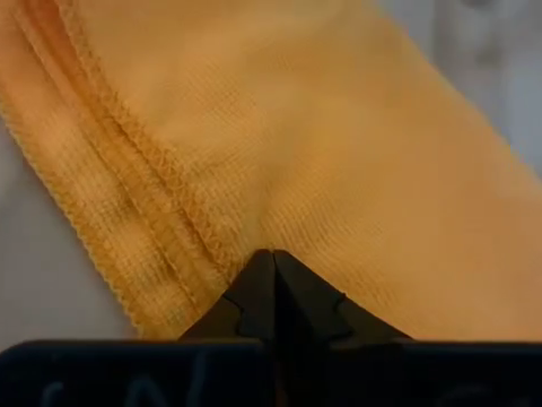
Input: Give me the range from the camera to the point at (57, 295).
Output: Close to 3.5 in.
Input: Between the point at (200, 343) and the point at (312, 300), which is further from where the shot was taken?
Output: The point at (312, 300) is more distant.
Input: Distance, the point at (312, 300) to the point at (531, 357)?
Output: 1.6 in
